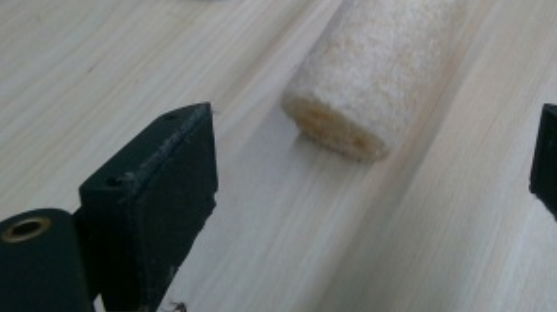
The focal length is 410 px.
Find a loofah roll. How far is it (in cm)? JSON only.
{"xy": [356, 91], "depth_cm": 13.8}
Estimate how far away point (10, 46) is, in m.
0.21
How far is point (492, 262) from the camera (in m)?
0.15
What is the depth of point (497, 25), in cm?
20.6
